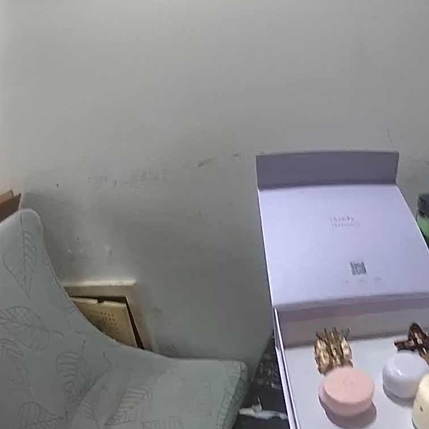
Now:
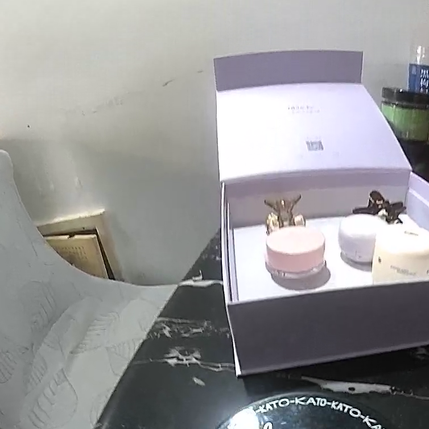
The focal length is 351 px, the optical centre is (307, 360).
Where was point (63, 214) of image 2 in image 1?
[92, 279]
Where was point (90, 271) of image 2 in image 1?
[120, 338]
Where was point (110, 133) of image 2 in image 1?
[143, 207]
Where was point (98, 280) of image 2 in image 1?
[128, 350]
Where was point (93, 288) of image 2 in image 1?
[123, 359]
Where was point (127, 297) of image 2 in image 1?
[158, 370]
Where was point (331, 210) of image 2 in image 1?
[373, 331]
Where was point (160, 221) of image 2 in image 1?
[192, 299]
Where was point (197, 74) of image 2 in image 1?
[233, 158]
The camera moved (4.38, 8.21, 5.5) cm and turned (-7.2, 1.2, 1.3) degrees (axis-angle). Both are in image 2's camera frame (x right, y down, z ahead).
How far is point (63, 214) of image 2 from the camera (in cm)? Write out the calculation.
In image 1: (92, 279)
Lens distortion: too large to triangulate
Depth ≈ 70.4 cm
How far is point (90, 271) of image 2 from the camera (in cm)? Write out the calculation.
In image 1: (120, 338)
Lens distortion: too large to triangulate
Depth ≈ 78.9 cm
